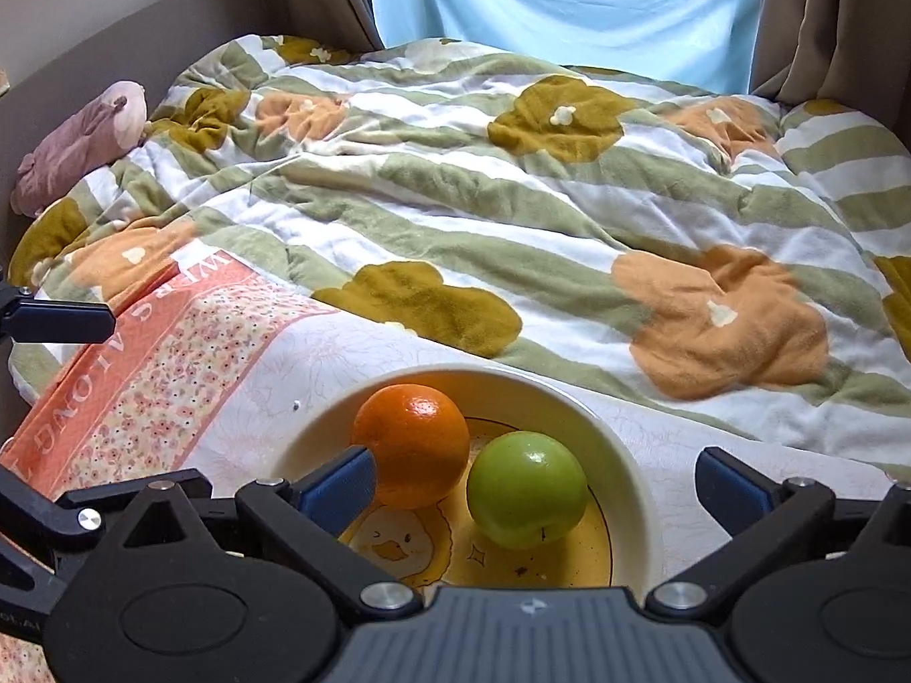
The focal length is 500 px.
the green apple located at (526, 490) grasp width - 2.2in
